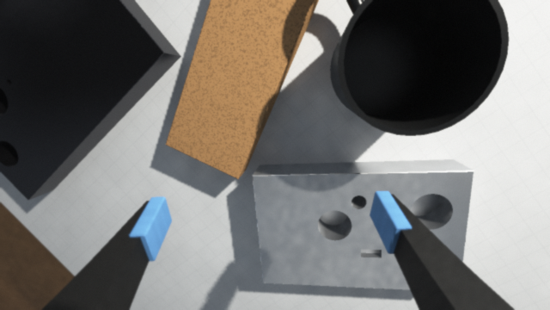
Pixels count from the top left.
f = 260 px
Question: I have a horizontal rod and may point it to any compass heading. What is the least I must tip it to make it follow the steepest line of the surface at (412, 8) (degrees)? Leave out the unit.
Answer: 90

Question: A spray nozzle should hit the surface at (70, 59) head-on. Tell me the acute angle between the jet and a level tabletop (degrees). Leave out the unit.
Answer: 90

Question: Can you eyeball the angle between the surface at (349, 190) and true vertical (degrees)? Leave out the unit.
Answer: 90

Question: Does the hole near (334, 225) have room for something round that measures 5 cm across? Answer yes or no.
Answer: no

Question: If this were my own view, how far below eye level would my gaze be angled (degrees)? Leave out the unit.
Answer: 73

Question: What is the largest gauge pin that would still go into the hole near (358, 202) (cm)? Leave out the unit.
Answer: 1

